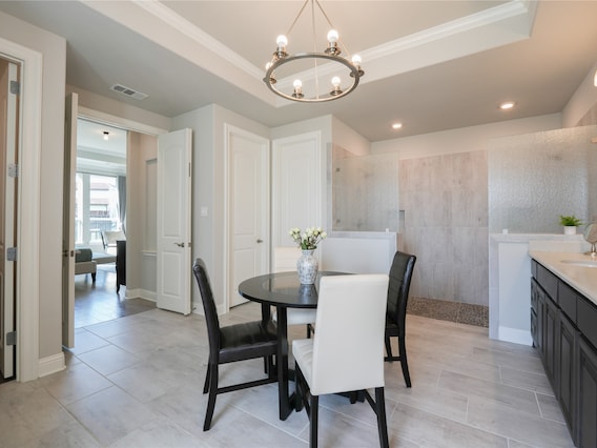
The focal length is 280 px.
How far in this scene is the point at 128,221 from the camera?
15.0 feet

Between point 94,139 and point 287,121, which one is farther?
point 94,139

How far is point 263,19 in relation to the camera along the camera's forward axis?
8.29 ft

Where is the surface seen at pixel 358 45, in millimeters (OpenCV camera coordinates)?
(624, -1825, 2879)

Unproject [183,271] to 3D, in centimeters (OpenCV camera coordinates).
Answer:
(-147, 61, 371)

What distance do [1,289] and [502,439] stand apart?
360 cm

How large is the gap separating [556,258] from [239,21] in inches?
132

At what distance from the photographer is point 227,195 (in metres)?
3.84

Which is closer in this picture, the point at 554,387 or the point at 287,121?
the point at 554,387

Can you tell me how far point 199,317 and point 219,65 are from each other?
2.93 meters

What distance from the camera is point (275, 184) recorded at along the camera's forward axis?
448 centimetres

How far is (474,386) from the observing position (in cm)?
200

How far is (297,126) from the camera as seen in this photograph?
434 centimetres

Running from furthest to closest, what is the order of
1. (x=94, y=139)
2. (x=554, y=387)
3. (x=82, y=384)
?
(x=94, y=139)
(x=82, y=384)
(x=554, y=387)

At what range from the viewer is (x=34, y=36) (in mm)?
2243

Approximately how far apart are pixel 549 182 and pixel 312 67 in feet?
9.16

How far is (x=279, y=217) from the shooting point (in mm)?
4446

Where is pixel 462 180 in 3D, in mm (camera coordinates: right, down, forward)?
(2543, -675, 4270)

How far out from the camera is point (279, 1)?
2318mm

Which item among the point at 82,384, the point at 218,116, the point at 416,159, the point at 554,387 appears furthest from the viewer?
the point at 416,159

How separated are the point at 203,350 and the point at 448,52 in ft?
11.7

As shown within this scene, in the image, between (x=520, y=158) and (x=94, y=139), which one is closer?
(x=520, y=158)

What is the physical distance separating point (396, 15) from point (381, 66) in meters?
0.52
